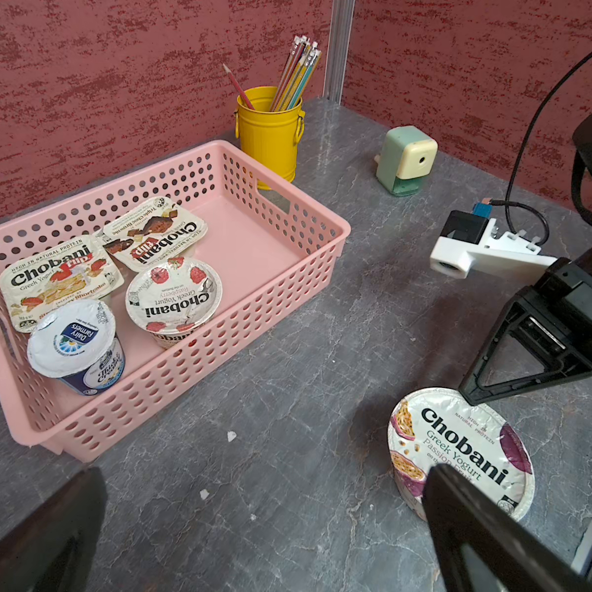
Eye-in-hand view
### Should the TCP slide left or right to align with the pink basket at (273, 251)?
Right.

### how much further does the gripper need to advance to be level with the pink basket at (273, 251)
Roughly 36.6 cm.

